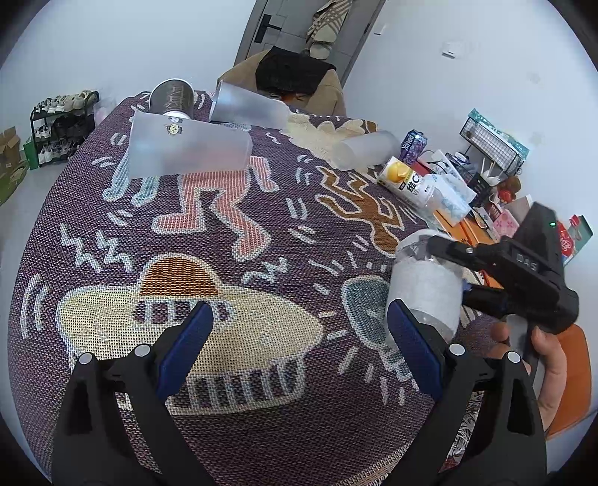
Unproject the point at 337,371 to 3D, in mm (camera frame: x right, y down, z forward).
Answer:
(32, 111, 170)

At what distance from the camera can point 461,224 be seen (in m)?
0.510

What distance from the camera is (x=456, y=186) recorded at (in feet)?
1.490

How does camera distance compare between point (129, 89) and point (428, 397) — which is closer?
point (428, 397)

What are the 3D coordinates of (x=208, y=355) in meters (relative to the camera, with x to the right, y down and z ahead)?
(-0.067, 0.085, 0.145)

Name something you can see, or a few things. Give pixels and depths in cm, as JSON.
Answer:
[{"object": "patterned cloth", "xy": [232, 239], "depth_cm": 22.1}]

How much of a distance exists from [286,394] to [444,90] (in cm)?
136.0

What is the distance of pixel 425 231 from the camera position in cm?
19.7

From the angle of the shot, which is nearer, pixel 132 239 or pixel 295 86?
pixel 132 239

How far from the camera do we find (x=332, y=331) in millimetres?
194

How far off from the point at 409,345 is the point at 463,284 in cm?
17.5

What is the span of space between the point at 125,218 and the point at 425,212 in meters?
0.483

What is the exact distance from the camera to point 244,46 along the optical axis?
1.128 meters

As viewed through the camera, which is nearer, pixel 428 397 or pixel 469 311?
pixel 428 397

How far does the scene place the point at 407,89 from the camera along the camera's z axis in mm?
1050

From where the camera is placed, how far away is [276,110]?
0.418 meters

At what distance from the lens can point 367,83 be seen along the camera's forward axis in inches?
52.63

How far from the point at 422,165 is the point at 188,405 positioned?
0.858 metres
